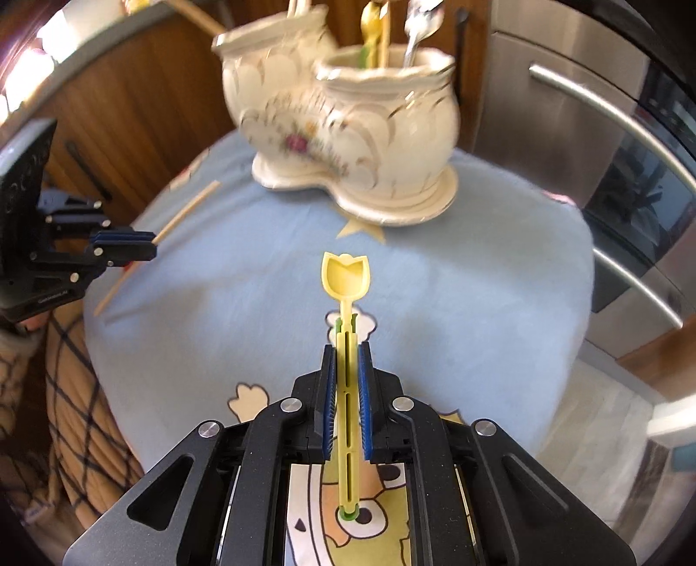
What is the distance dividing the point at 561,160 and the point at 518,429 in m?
0.36

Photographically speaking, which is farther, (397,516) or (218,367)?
(218,367)

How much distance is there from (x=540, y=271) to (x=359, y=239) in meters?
0.14

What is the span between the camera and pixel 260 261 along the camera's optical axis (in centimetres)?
19.4

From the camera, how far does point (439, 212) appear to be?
0.17 meters

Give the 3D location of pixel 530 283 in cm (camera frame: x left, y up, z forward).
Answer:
(-12.8, 0.3, 15.9)

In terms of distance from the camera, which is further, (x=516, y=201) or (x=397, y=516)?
(x=516, y=201)

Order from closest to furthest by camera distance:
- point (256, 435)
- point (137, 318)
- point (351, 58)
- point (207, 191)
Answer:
point (256, 435) → point (351, 58) → point (137, 318) → point (207, 191)

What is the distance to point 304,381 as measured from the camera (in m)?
0.10

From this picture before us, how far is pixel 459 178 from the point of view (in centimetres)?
20.5

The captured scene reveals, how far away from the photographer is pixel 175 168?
1.342 feet

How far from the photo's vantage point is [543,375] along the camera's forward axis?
0.13 metres

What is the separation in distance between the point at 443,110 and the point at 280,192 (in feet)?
0.52

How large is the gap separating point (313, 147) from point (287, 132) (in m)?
0.02

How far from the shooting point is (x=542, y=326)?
0.472 feet

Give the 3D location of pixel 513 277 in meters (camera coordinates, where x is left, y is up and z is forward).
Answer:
(-0.116, 0.007, 0.163)

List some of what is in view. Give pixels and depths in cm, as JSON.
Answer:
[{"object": "yellow plastic spoon", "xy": [345, 278], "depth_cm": 13.0}, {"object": "holder", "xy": [348, 130], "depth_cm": 12.4}]

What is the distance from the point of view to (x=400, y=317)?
6.37 inches
